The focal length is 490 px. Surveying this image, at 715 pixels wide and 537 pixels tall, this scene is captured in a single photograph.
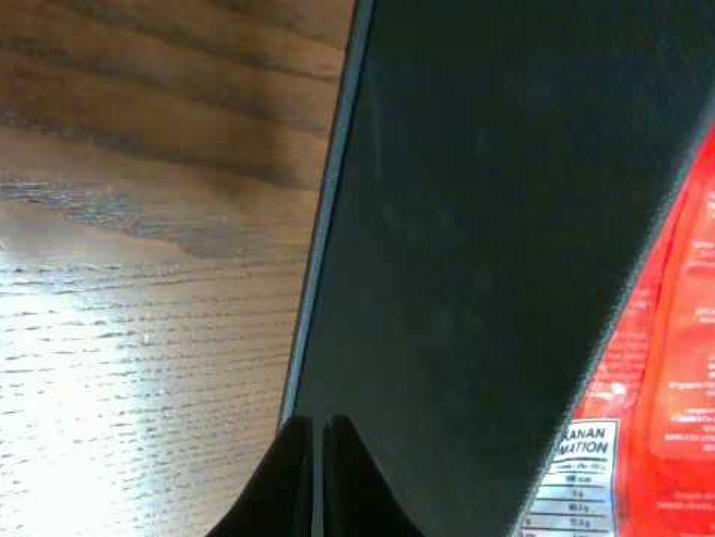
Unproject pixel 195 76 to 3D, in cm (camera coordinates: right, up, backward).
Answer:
(-3.6, 4.2, -10.3)

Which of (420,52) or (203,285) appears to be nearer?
(420,52)

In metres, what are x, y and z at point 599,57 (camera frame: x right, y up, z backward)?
(0.034, 0.030, -0.071)

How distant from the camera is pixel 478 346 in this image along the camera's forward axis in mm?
92

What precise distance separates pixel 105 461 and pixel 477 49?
139 mm

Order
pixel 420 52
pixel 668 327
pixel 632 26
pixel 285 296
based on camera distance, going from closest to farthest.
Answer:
pixel 632 26 → pixel 420 52 → pixel 668 327 → pixel 285 296

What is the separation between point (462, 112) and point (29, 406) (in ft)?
0.40

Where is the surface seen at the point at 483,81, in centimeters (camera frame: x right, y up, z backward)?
(2.1, 3.2, -8.4)

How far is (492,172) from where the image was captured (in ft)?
0.28

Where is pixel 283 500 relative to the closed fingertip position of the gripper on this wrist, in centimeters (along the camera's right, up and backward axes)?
(0.0, 0.4, 3.4)

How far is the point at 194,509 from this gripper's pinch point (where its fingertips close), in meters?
0.09

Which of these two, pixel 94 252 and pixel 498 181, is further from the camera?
pixel 94 252

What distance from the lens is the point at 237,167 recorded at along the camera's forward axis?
0.12 meters

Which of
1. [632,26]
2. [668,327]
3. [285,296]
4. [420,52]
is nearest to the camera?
[632,26]

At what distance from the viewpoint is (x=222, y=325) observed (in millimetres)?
134

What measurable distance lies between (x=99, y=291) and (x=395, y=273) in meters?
0.07

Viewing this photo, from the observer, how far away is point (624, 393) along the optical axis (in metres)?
0.11

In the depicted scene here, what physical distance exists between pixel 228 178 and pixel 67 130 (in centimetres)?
3.6

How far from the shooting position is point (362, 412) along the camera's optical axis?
11.7 centimetres

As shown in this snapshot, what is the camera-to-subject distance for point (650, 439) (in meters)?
0.12

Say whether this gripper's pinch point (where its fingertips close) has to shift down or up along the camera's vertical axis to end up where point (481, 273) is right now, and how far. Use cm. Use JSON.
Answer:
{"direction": "up", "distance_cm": 3.3}

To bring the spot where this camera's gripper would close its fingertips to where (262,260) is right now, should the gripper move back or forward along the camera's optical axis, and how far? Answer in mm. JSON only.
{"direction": "forward", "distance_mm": 37}

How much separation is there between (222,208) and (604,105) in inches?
3.31

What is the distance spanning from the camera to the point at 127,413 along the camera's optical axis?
129 mm

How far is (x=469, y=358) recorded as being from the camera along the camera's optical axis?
0.09 metres

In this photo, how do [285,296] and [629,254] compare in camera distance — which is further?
[285,296]

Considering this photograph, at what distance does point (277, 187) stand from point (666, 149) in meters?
0.09
